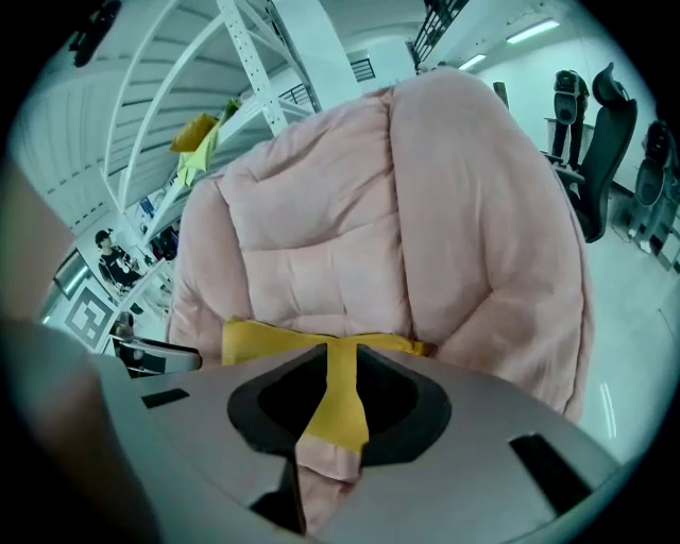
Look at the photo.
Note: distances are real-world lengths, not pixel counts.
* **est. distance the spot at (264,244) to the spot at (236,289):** 12 centimetres
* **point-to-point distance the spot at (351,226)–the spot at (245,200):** 21 centimetres
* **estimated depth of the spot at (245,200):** 28 centimetres
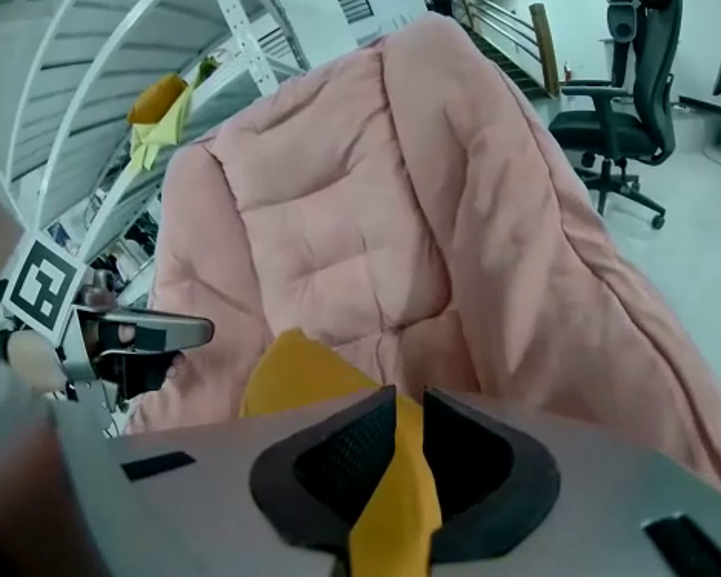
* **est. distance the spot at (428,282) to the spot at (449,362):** 12 centimetres
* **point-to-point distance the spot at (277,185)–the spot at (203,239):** 17 centimetres
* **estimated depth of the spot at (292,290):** 43 centimetres
